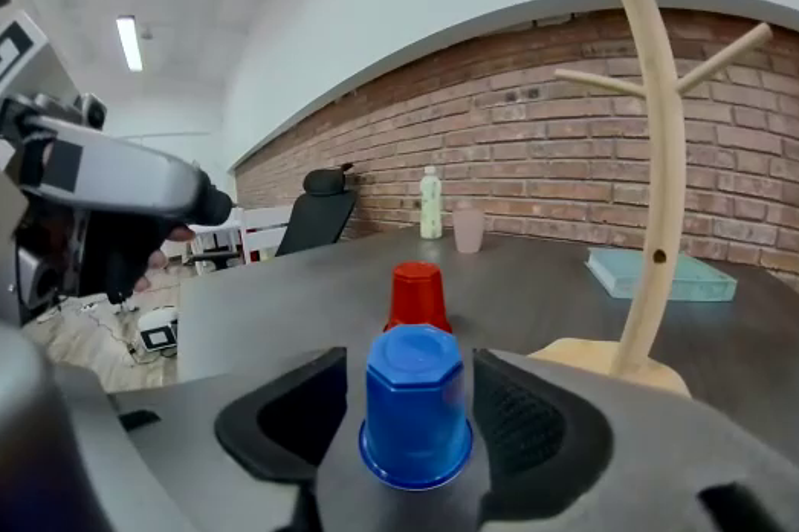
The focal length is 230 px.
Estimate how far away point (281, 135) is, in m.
1.794
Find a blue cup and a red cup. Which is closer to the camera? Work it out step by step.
Blue cup: at (414, 436), depth ≈ 9.2 cm
Red cup: at (419, 286), depth ≈ 20.8 cm
Compare the depths: 9.2 < 20.8
Answer: blue cup
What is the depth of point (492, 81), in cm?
65.1
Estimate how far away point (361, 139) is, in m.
1.114
